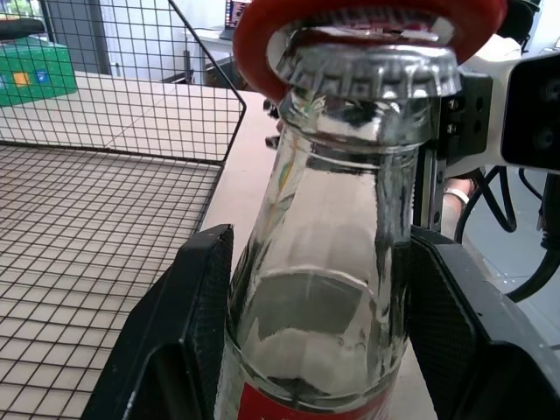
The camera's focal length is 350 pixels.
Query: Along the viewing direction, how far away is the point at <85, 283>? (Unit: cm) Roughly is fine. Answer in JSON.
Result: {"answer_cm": 24}
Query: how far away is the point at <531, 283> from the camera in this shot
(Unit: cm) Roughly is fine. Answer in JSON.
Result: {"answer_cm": 16}
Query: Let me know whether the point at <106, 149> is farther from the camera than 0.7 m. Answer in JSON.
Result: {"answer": false}
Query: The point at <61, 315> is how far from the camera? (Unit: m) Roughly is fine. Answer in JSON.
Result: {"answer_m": 0.21}
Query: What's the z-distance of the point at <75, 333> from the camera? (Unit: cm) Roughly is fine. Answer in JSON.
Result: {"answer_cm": 20}
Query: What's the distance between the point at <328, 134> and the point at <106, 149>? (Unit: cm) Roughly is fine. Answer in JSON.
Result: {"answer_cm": 40}
